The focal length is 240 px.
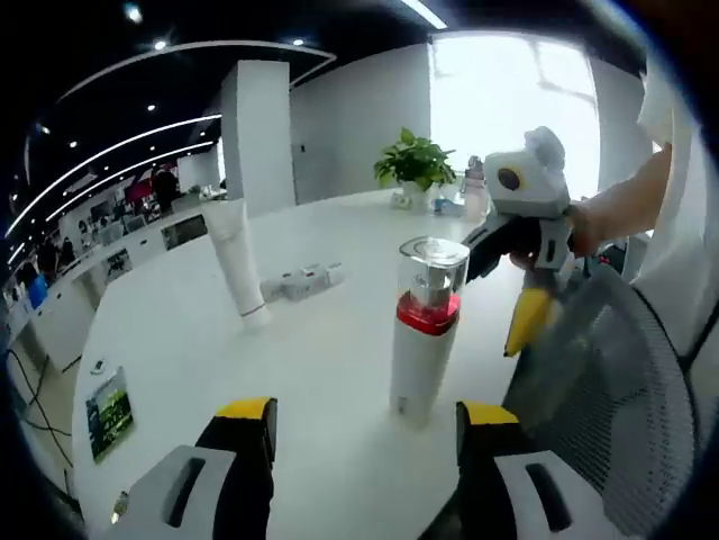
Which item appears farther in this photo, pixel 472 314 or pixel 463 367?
pixel 472 314

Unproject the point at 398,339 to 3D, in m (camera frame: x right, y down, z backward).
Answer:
(0.021, 0.033, -0.164)

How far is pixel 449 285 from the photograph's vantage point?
0.133 meters

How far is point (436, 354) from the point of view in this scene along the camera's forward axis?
0.158m

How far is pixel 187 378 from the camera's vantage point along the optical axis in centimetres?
23.9

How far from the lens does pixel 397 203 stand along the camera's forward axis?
101.5cm

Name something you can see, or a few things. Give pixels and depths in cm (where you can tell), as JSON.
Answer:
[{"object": "mesh chair", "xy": [607, 384]}, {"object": "white table", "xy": [179, 336], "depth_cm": 30.9}]

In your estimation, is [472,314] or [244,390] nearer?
[244,390]

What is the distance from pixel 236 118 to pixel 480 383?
298.6cm

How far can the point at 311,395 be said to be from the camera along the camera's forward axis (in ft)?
0.784

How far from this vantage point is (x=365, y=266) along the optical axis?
20.17 inches

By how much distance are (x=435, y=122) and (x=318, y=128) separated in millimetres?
1714

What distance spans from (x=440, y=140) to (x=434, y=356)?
2.554m

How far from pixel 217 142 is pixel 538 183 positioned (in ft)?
19.699

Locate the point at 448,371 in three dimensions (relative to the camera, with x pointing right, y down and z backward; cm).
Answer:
(9.6, 9.4, -26.2)

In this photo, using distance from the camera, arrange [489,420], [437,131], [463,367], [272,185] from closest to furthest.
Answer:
[489,420] → [463,367] → [437,131] → [272,185]

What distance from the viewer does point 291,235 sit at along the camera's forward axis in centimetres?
73.0

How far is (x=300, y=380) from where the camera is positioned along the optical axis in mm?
255
